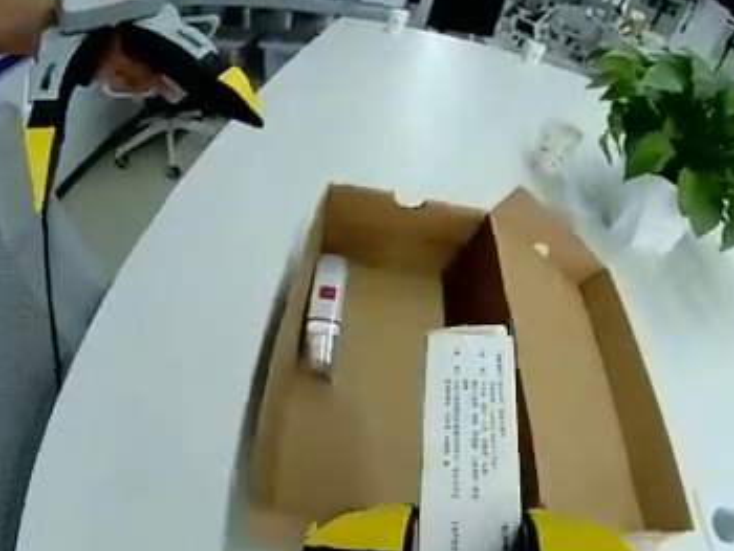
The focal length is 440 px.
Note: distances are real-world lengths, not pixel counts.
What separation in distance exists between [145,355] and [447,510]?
12.50 inches

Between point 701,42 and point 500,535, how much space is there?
23.154 ft

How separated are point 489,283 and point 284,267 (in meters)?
0.202

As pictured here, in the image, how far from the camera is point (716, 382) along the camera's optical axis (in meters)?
0.395

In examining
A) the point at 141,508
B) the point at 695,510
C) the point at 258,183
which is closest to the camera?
the point at 141,508

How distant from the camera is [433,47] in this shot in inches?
49.26

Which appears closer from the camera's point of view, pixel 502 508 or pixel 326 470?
pixel 502 508

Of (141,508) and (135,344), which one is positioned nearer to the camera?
(141,508)

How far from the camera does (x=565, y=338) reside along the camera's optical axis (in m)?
0.355

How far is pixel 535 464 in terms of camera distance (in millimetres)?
218

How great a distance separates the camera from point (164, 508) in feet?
0.827

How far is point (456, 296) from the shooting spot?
1.391ft

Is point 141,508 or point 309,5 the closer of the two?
point 141,508

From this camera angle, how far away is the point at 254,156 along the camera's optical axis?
58.6cm

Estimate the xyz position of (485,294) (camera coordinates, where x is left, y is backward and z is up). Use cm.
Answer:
(-9.8, -35.9, -1.6)

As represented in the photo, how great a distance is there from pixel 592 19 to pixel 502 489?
6360 millimetres

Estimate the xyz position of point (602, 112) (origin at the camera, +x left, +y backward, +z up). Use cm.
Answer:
(-68.0, -113.1, 51.1)

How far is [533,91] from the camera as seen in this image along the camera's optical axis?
42.99 inches

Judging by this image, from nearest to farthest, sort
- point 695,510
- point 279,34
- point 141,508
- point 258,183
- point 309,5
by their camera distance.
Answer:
point 141,508, point 695,510, point 258,183, point 309,5, point 279,34

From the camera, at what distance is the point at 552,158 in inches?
26.89

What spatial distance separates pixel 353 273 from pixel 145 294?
0.679ft

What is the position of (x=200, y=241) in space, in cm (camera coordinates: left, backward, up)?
(17.8, -44.6, 3.6)

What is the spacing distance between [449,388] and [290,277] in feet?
1.049
